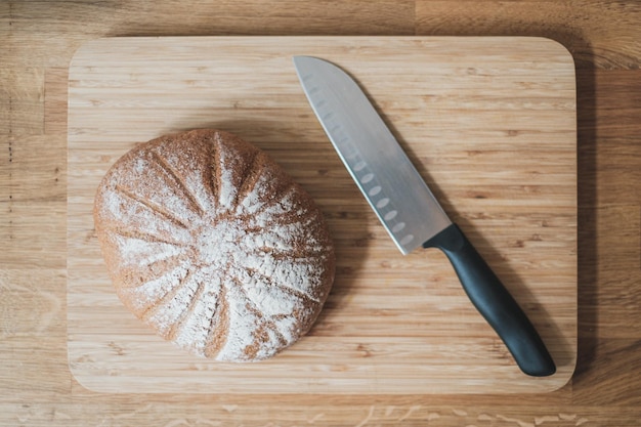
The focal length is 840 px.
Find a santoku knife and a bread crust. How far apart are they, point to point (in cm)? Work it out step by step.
Santoku knife: pixel (414, 204), depth ≈ 63.2 cm
Bread crust: pixel (214, 246), depth ≈ 58.1 cm
Gap across the image ≈ 14.7 cm
Depth gap = 63.2 - 58.1 = 5.1 cm
Total distance = sqrt(gap across the image^2 + depth gap^2) = sqrt(14.7^2 + 5.1^2) = 15.6 cm
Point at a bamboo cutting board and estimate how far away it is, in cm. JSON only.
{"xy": [375, 291], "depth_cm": 64.3}
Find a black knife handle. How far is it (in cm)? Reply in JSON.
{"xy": [495, 303], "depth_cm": 62.3}
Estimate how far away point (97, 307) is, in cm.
63.9
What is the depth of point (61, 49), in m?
0.660
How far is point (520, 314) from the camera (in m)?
0.626
